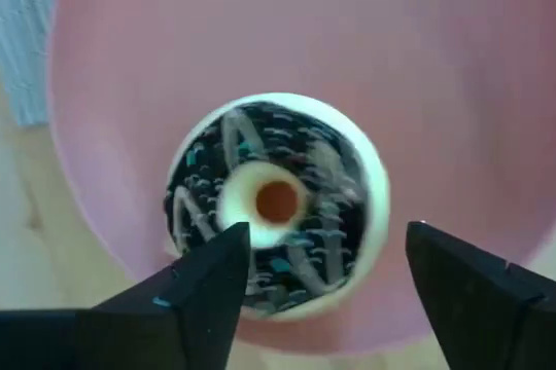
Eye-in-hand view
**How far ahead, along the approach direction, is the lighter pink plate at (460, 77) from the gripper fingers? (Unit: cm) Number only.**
5

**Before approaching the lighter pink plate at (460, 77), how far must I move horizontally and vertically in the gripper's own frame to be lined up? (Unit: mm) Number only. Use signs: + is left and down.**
[-52, -49]

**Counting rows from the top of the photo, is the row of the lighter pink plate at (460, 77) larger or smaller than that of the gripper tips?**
smaller

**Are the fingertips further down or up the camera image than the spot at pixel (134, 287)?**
up

